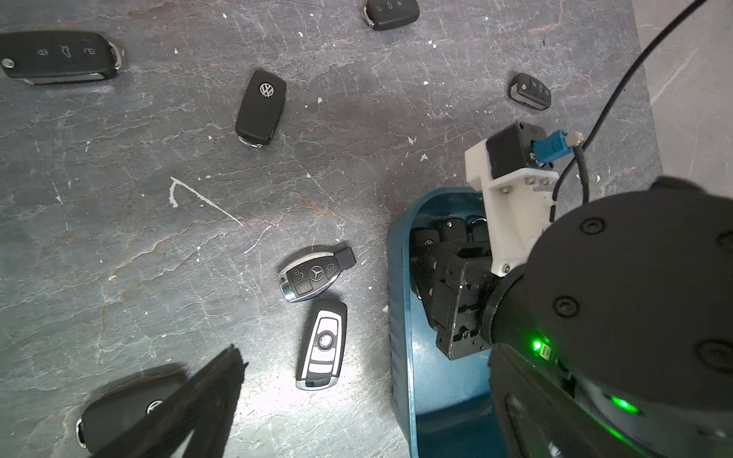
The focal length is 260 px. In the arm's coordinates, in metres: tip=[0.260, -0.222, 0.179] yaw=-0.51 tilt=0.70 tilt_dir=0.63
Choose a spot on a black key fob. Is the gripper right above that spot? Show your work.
Black key fob: pixel (260, 108)
Spot straight below the gripper: (311, 303)
Offset right in the image: about -0.052 m
Offset up in the image: about 0.168 m
Image right, in the arm's axes = (cos(yaw), sin(yaw)) = (cos(-0.51), sin(-0.51)) = (0.873, -0.488)
Image up, in the arm's axes = (-sin(yaw), cos(yaw)) = (0.488, 0.873)
Move = offset right * image right + offset up * image up = -0.052 * (0.873, -0.488) + 0.168 * (0.488, 0.873) = (0.037, 0.172) m
New position = tip + move = (0.260, -0.222) + (0.037, 0.172) = (0.297, -0.050) m
Length of the move = sqrt(0.037^2 + 0.172^2) = 0.176 m
Lined up (within 0.02 m)? 0.176 >= 0.02, so no
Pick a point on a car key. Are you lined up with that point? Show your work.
Car key: pixel (311, 272)
Spot straight below the gripper: (311, 303)
Offset right in the image: about -0.002 m
Offset up in the image: about 0.028 m
Image right, in the arm's axes = (cos(yaw), sin(yaw)) = (cos(-0.51), sin(-0.51)) = (0.873, -0.488)
Image up, in the arm's axes = (-sin(yaw), cos(yaw)) = (0.488, 0.873)
Move = offset right * image right + offset up * image up = -0.002 * (0.873, -0.488) + 0.028 * (0.488, 0.873) = (0.012, 0.025) m
New position = tip + move = (0.260, -0.222) + (0.012, 0.025) = (0.272, -0.197) m
Length of the move = sqrt(0.012^2 + 0.025^2) = 0.028 m
Lined up (within 0.02 m)? 0.028 >= 0.02, so no
